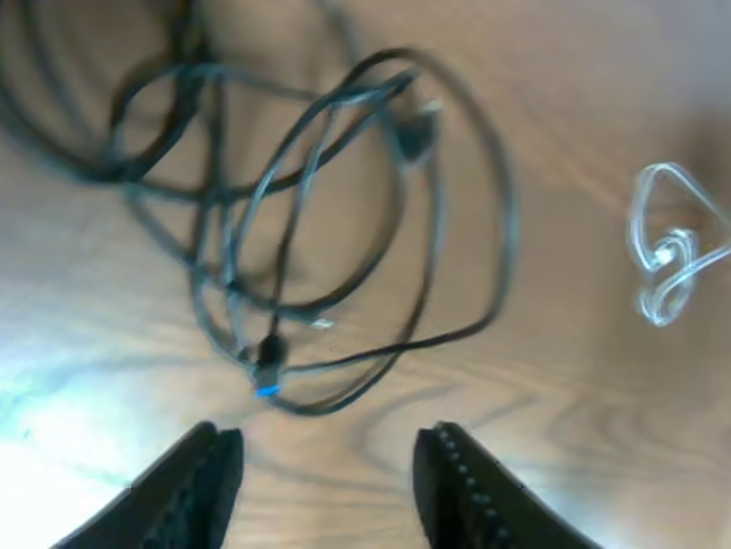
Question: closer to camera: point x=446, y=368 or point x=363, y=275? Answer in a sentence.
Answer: In the depth comparison of point x=446, y=368 and point x=363, y=275, the closer one is point x=363, y=275.

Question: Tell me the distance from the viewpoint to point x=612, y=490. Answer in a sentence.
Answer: Point x=612, y=490 appears at a camera distance of 0.580m.

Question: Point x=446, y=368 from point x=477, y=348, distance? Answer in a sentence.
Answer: The vector from point x=446, y=368 to point x=477, y=348 has a length of 0.034m.

